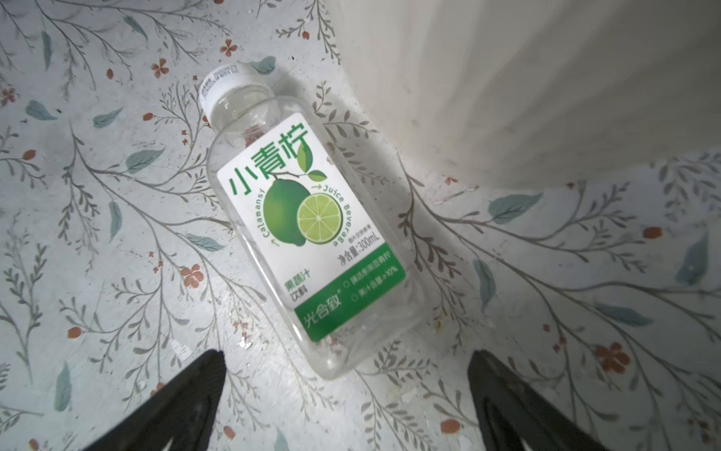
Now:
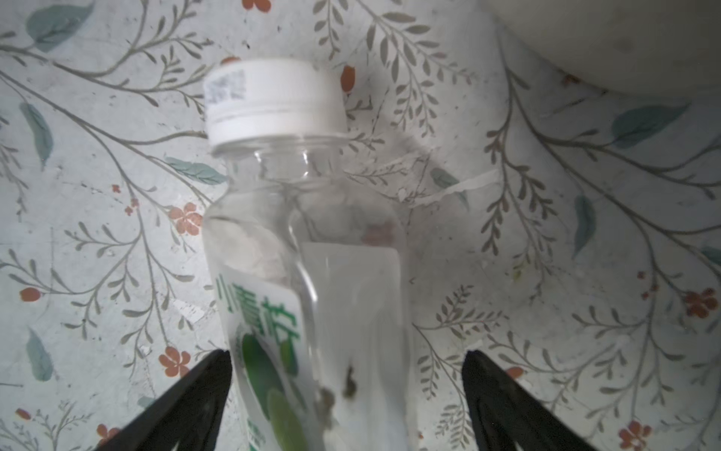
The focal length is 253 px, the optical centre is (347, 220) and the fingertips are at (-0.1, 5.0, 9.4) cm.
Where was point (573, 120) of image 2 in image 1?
[458, 205]
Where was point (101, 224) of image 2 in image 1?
[135, 279]
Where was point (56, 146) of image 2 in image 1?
[122, 227]
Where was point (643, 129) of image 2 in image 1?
[513, 210]
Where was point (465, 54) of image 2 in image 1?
[378, 167]
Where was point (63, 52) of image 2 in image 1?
[142, 174]
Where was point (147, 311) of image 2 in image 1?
[151, 349]
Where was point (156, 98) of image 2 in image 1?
[187, 197]
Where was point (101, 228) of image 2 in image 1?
[135, 282]
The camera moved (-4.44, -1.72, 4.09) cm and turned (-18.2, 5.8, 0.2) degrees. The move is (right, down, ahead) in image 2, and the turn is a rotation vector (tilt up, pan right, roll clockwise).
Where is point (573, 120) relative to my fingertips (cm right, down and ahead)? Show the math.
In image 1: (458, 205)
Lens distortion: small
Corrected for the turn = (458, 205) rotated by (18.2, -5.8, -0.2) degrees = (435, 122)
Disparity in x = 435 - 573 = -138 px
Pixels from centre = 435 - 347 = 88 px
Depth = (focal length × move right - pixels from centre × move ahead) / disparity = (253 × (-4.44) - 88 × 4.09) / (-138) = (-1123.32 - 359.92) / (-138) = -1483.24 / (-138) = 10.7 cm
Right of the camera ≈ 9.6 cm
Down from the camera ≈ -4.0 cm
Offset = (right, down, depth) - fingertips = (9.6, -4.0, 10.7) - (-0.1, 5.0, 9.4) = (9.7, -9.0, 1.3) cm
Between the fingers? no
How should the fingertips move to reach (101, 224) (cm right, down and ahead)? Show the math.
In image 1: (135, 279)
Lens distortion: small, but non-square pixels can throw off triangulation
Estimated depth ≈ 12.0 cm
Right of the camera = (x - centre x) × depth / focal length = (101 - 347) × 12.0 / 253 = -11.7 cm
Down from the camera = (y - centre y) × depth / focal length = (224 - 220) × 12.0 / 253 = 0.2 cm
Offset = (right, down, depth) - fingertips = (-11.7, 0.2, 12.0) - (-0.1, 5.0, 9.4) = (-11.6, -4.8, 2.6) cm
Between the fingers? no
